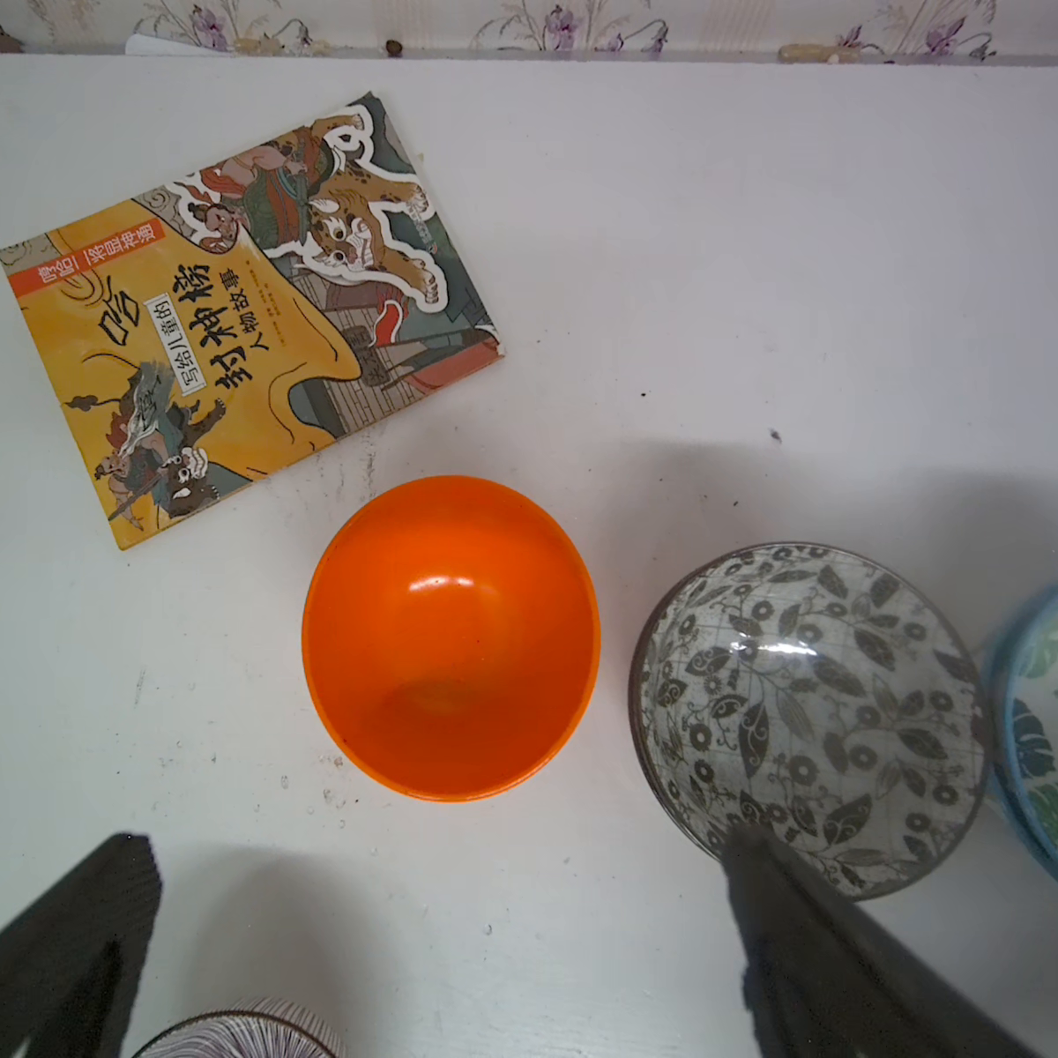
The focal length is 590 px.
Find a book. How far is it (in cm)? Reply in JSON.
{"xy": [260, 306], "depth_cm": 33.2}
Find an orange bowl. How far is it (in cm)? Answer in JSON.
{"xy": [448, 607], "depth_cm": 27.5}
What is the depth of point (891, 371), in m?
0.316
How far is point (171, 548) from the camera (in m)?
0.316
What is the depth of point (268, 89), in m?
0.377
